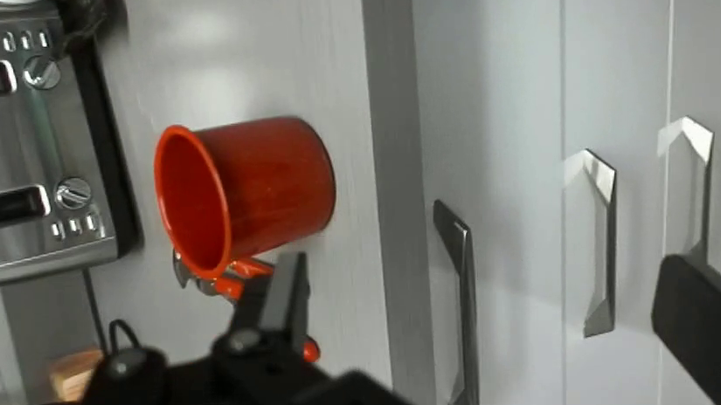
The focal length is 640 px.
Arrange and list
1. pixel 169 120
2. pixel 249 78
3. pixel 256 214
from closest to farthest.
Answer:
pixel 256 214, pixel 249 78, pixel 169 120

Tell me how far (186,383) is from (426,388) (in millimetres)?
333

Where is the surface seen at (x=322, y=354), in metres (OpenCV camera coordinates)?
(-0.027, 0.109, 0.457)

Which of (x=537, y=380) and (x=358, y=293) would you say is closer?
(x=358, y=293)

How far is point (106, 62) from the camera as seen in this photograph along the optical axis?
0.657 meters

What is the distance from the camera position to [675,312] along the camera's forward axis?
0.153 meters

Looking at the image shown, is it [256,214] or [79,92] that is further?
[79,92]

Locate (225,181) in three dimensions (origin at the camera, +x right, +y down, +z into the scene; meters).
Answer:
(-0.073, -0.011, 0.344)

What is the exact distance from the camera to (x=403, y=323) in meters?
0.398

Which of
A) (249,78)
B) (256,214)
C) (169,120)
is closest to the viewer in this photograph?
(256,214)

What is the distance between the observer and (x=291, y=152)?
37.7 cm

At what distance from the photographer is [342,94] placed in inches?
14.62

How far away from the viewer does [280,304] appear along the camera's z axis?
0.131m

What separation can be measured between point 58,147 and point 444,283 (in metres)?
0.411

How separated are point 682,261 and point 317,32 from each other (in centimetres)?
27.0

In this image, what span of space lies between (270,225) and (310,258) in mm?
78

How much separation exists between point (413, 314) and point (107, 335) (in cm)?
62.1

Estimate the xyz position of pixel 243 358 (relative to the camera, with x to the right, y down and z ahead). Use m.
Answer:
(-0.020, 0.027, 0.111)

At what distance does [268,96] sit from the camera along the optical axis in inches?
17.06

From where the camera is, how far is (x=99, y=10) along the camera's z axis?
0.573 metres

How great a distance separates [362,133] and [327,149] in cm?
3.6

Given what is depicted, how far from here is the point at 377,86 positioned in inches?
14.06
